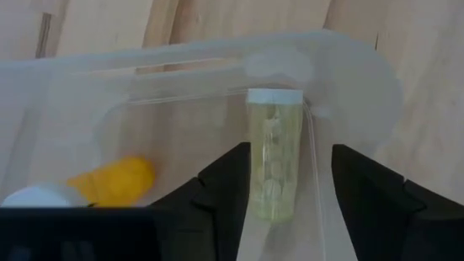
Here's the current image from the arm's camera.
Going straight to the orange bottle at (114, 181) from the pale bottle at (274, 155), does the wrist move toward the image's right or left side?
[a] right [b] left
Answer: [b]
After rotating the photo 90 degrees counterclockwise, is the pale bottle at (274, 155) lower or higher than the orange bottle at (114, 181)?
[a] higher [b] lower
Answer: [a]
